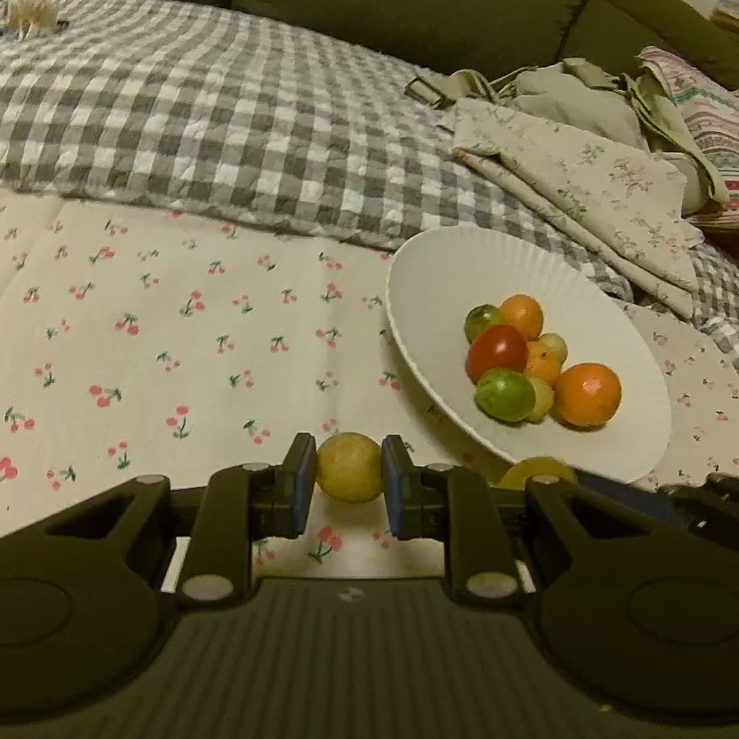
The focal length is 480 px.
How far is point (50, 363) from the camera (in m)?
0.216
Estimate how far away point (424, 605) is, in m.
0.056
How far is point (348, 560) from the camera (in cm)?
19.5
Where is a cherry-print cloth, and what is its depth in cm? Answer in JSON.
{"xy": [96, 318], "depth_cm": 24.4}
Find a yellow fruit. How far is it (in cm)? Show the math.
Position in the image: (349, 468)
Opposite edges: (350, 432), (350, 503)
Apparent span = 503 - 432 = 71 px
True span: about 2.5 cm
Distance = focal length * true span / apparent span = 480 * 2.5 / 71 = 16.9 cm
